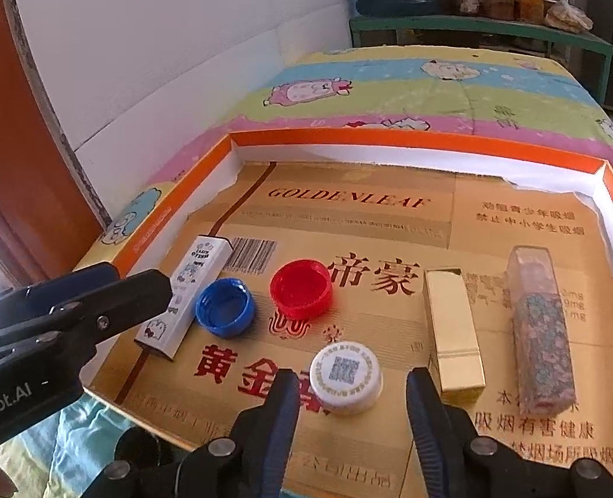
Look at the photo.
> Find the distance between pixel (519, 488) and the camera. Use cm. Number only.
5.2
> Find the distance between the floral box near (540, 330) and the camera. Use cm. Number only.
11.9
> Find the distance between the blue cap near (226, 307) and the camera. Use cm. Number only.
18.3
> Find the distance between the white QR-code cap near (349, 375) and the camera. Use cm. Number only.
13.4
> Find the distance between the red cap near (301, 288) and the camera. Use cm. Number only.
17.9
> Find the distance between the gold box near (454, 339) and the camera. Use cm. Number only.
12.8
